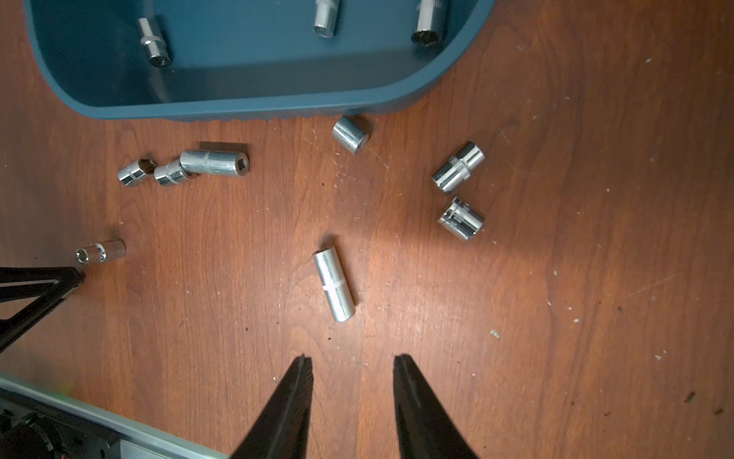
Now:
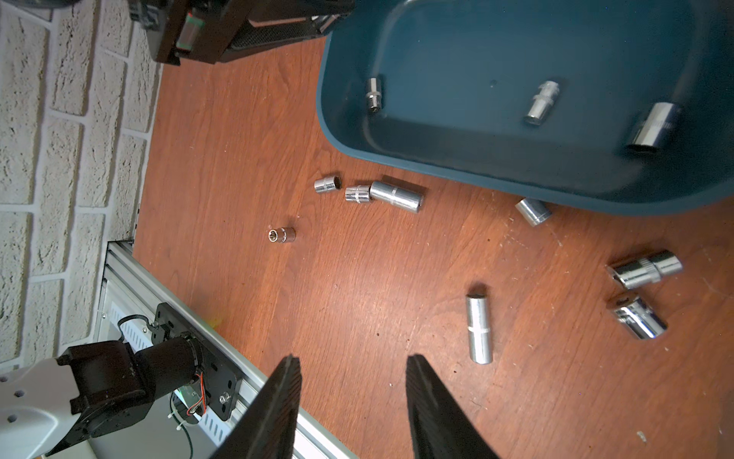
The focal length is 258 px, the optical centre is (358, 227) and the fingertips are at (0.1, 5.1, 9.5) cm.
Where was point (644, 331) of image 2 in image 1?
[467, 230]
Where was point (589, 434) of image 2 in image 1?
[455, 350]
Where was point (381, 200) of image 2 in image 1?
[202, 173]
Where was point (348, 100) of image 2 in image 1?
[126, 56]
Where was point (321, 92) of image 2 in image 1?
[41, 52]
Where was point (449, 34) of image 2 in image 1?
out of view
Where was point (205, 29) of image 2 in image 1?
out of view
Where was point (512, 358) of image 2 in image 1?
[375, 303]
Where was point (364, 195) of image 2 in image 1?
[178, 173]
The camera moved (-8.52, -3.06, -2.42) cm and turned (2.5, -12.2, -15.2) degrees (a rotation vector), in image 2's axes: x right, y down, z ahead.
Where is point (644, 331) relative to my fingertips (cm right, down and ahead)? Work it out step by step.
In image 1: (467, 230)
Lens distortion: small
With the camera's turn undone = (467, 230) rotated by (-2.5, 12.2, 15.2) degrees = (532, 282)
Parallax in x = 532 − 644 = -112 px
Pixels from centre = 532 − 358 = 174 px
Depth = (focal length × move right − pixels from centre × move ahead) ÷ parallax = (258 × (-8.52) − 174 × (-2.42)) ÷ (-112) = (-2198.16 − (-421.08)) ÷ (-112) = -1777.08 ÷ (-112) = 15.9 cm
Right of the camera ≈ 17.7 cm
Down from the camera ≈ 6.0 cm
From the fingertips = (right, down, depth) − fingertips = (17.7, 6.0, 15.9) − (0.1, 5.1, 9.5) = (17.6, 0.9, 6.4) cm
Between the fingers? no
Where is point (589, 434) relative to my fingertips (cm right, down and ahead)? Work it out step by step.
In image 1: (455, 350)
Lens distortion: small
With the camera's turn undone = (455, 350) rotated by (-2.5, 12.2, 15.2) degrees = (483, 409)
Parallax in x = 483 − 589 = -106 px
Pixels from centre = 483 − 358 = 125 px
Depth = (focal length × move right − pixels from centre × move ahead) ÷ parallax = (258 × (-8.52) − 125 × (-2.42)) ÷ (-106) = (-2198.16 − (-302.5)) ÷ (-106) = -1895.66 ÷ (-106) = 17.9 cm
Right of the camera ≈ 16.1 cm
Down from the camera ≈ 13.4 cm
From the fingertips = (right, down, depth) − fingertips = (16.1, 13.4, 17.9) − (0.1, 5.1, 9.5) = (16.0, 8.3, 8.4) cm
Between the fingers? no
